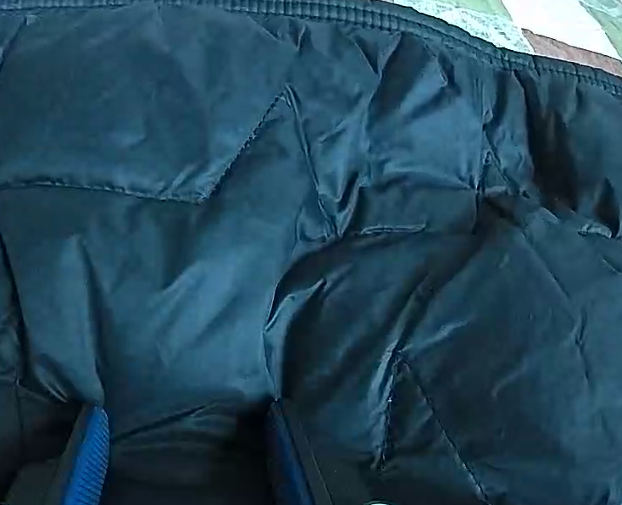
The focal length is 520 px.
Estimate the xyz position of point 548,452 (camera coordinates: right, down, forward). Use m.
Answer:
(0.057, 0.043, 0.104)

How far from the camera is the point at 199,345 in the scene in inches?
4.45

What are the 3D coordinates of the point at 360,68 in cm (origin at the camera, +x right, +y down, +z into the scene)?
(1.8, -5.8, 15.9)

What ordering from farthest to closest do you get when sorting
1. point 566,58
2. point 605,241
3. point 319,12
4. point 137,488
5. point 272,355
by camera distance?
point 566,58, point 319,12, point 605,241, point 272,355, point 137,488

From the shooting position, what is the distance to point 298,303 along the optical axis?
0.407ft

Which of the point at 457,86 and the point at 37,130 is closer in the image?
the point at 37,130

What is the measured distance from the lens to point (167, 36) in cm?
14.8

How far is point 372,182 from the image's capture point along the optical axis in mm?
151

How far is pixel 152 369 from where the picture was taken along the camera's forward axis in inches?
4.30

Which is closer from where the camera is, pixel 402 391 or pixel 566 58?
pixel 402 391

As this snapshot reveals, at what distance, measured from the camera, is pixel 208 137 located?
0.450ft

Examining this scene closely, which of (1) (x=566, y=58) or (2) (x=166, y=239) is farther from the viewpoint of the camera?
(1) (x=566, y=58)

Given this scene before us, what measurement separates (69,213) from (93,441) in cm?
6.0

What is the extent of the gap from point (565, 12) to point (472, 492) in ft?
1.423

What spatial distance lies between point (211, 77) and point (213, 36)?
0.018 meters

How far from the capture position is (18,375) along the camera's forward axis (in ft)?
0.335

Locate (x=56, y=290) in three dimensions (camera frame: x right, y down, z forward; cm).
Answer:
(-5.8, 0.8, 10.9)

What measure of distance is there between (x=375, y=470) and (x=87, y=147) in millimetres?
110

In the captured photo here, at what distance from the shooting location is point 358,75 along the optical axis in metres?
0.158

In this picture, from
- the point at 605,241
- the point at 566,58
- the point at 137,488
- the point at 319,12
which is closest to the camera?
the point at 137,488

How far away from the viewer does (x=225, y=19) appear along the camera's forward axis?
0.156 metres

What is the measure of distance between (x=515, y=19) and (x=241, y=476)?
379mm
